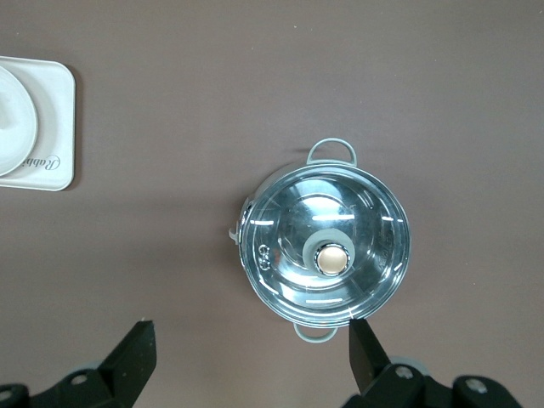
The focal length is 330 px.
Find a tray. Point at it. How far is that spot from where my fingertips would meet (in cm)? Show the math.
Where the fingertips would meet: pixel (252, 325), depth ≈ 16.4 cm
Tray: pixel (55, 127), depth ≈ 56.6 cm
Ahead = object depth - fingertip depth = 56.6 - 16.4 = 40.2 cm
Right of the fingertips ≈ -36.9 cm
Down from the fingertips ≈ -19.4 cm
Straight-line distance = √(ahead² + right² + down²) = √(40.2² + (-36.9)² + (-19.4)²) = 57.9 cm
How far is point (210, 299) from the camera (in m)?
0.62
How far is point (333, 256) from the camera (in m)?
0.43
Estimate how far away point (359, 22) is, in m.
0.55
